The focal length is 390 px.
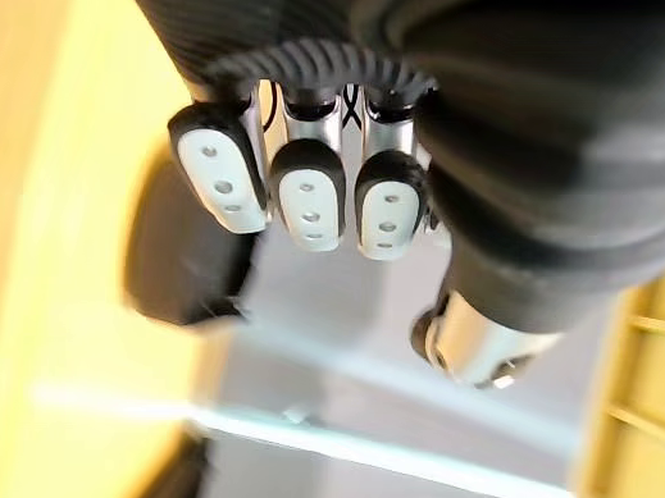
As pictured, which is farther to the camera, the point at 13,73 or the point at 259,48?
the point at 13,73

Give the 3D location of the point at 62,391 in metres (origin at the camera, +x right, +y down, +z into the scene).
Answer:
(-0.132, 0.070, 0.197)

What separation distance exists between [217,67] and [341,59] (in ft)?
0.079

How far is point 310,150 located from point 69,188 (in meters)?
0.128

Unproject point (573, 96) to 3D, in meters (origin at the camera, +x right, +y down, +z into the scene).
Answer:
(0.028, -0.018, 0.044)

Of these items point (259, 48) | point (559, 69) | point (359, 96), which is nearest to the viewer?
point (559, 69)

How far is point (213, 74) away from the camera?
8.0cm

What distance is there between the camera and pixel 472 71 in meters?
0.052

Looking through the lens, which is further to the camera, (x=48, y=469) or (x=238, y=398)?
(x=238, y=398)

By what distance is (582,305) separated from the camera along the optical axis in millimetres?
66

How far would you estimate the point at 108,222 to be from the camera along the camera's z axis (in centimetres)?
20.6

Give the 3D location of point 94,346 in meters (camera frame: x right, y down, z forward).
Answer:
(-0.128, 0.053, 0.218)

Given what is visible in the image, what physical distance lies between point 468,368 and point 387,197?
0.047 meters

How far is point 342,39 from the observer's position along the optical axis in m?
0.069

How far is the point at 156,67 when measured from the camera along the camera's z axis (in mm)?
220

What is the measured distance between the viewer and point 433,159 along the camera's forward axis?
6.9cm

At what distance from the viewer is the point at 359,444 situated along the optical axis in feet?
2.902

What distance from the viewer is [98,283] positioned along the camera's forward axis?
0.210 meters

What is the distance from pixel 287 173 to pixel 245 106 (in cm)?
1.8

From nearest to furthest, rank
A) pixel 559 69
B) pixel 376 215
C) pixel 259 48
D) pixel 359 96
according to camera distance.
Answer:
pixel 559 69
pixel 259 48
pixel 376 215
pixel 359 96

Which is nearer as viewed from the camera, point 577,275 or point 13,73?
point 577,275

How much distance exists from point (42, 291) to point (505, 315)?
184 millimetres

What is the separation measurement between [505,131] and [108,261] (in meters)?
0.215
